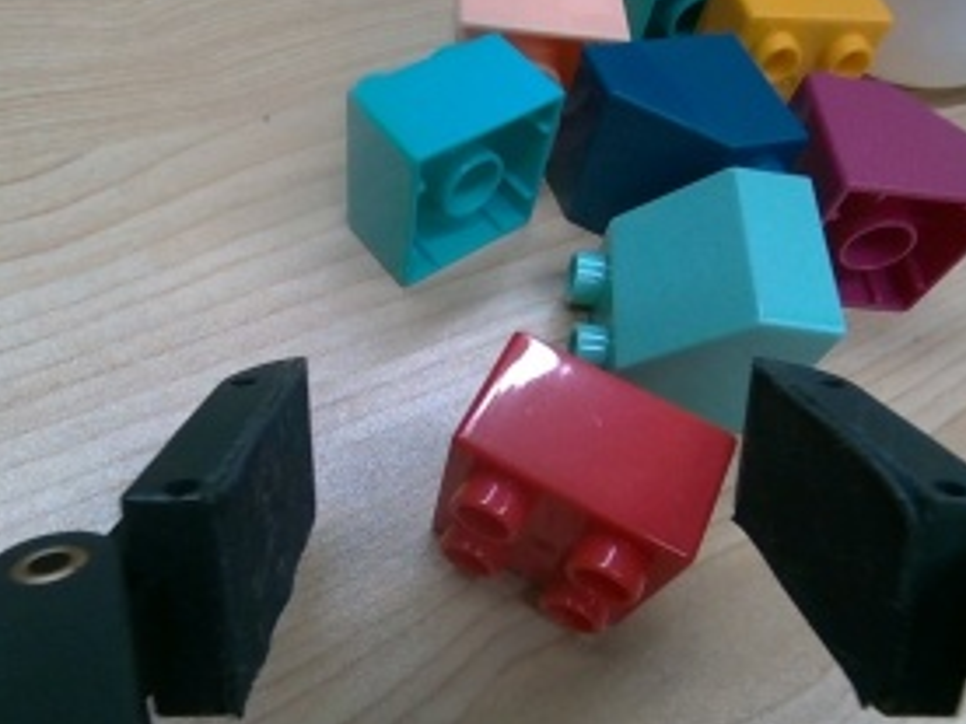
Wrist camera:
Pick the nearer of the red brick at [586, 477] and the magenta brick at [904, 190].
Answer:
the red brick
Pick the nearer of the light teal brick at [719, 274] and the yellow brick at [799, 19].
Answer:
the light teal brick
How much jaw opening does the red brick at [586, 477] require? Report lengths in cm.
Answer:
Maybe 3.1 cm.
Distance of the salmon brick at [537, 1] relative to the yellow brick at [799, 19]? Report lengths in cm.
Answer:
Somewhere around 5.3 cm.
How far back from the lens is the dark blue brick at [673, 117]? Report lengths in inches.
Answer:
5.0 in, roughly.
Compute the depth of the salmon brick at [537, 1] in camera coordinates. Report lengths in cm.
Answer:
Roughly 13.9 cm.
